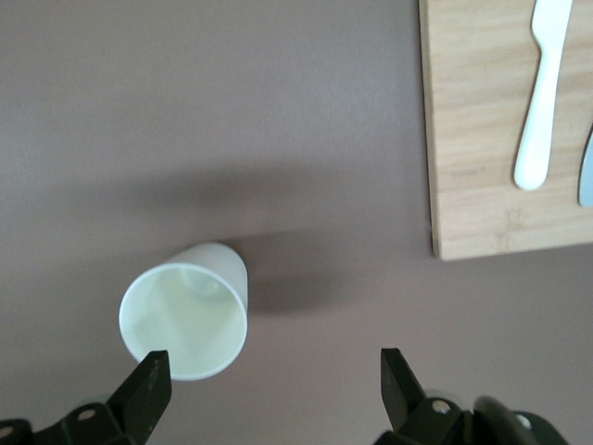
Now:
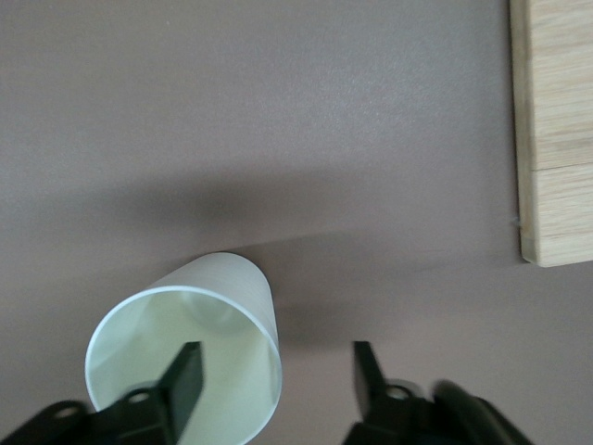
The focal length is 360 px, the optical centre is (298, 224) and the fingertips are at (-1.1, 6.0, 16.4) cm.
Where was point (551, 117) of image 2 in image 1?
[448, 154]
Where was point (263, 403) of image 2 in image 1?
[232, 349]
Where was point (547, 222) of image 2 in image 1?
[446, 228]
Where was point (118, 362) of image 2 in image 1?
[141, 322]
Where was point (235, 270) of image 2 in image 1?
[222, 256]
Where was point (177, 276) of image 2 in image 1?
[177, 259]
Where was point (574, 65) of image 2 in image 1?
[463, 119]
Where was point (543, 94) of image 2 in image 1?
[442, 138]
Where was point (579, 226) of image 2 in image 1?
[468, 231]
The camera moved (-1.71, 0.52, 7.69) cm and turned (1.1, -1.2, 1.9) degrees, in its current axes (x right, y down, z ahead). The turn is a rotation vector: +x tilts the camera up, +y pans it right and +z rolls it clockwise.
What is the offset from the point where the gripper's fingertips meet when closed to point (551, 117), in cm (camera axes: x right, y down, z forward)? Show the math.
Match in image 1: (448, 154)
Lens distortion: small
With the camera's turn undone = (448, 154) rotated by (-1.1, 1.2, -1.9) degrees = (454, 155)
Shift in x = 454 - 551 = -97 px
Pixels from centre = 454 - 298 = 156 px
Depth = (focal length × move right - pixels from centre × move ahead) / shift = (360 × (-1.71) - 156 × 7.69) / (-97) = (-615.6 - 1199.64) / (-97) = -1815.24 / (-97) = 18.7 cm
Right of the camera ≈ 13.3 cm
Down from the camera ≈ -5.7 cm
From the fingertips = (right, down, depth) - fingertips = (13.3, -5.7, 18.7) - (-1.1, 6.0, 16.4) = (14.4, -11.7, 2.3) cm
Would the fingertips close on that exact spot? no
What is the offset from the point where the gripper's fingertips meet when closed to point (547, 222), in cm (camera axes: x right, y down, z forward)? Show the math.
Match in image 1: (446, 228)
Lens distortion: small
With the camera's turn undone = (446, 228) rotated by (-1.1, 1.2, -1.9) degrees = (455, 230)
Shift in x = 455 - 547 = -92 px
Pixels from centre = 455 - 298 = 157 px
Depth = (focal length × move right - pixels from centre × move ahead) / shift = (360 × (-1.71) - 157 × 7.69) / (-92) = (-615.6 - 1207.33) / (-92) = -1822.93 / (-92) = 19.8 cm
Right of the camera = (x - centre x) × depth / focal length = (547 - 298) × 19.8 / 360 = 13.7 cm
Down from the camera = (y - centre y) × depth / focal length = (222 - 224) × 19.8 / 360 = -0.1 cm
From the fingertips = (right, down, depth) - fingertips = (13.7, -0.1, 19.8) - (-1.1, 6.0, 16.4) = (14.8, -6.1, 3.4) cm
Would the fingertips close on that exact spot? no
